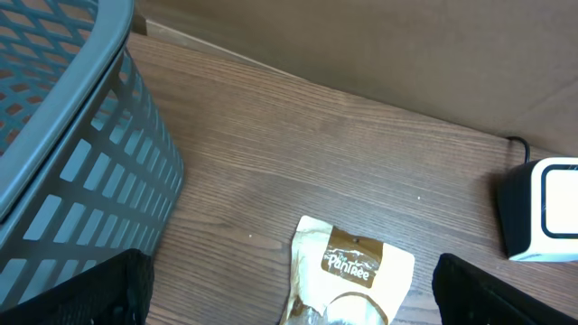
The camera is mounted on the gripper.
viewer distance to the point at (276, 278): 374 millimeters
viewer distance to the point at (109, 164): 209 millimeters
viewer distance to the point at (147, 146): 258 millimeters
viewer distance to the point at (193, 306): 361 millimeters
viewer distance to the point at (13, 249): 146 millimeters
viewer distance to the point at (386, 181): 424 millimeters
